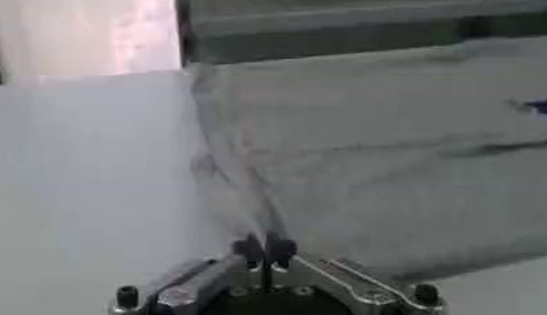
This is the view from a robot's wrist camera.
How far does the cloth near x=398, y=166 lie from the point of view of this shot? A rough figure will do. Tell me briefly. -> The depth of the cloth near x=398, y=166 is 31 cm.
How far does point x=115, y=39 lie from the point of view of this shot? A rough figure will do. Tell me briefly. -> The depth of point x=115, y=39 is 153 cm.
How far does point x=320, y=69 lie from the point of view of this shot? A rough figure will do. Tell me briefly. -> The depth of point x=320, y=69 is 49 cm.
